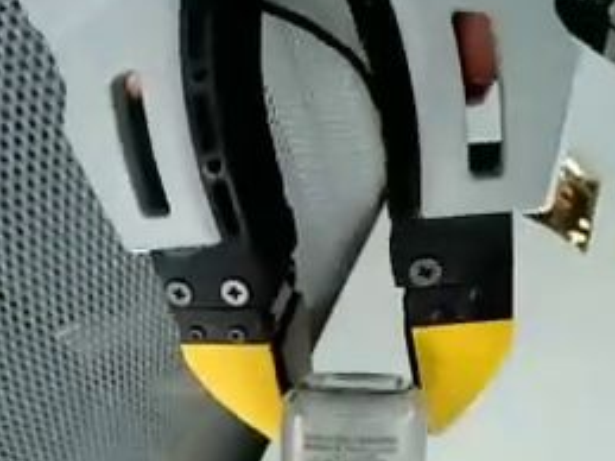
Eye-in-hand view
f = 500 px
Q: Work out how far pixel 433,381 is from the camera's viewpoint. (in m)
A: ~0.096 meters.
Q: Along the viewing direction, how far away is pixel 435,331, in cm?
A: ~9.0 centimeters.
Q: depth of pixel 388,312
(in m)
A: ~0.254 meters.
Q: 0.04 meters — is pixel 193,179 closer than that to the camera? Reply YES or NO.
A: NO.
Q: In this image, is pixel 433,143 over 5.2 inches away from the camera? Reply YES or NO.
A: NO.
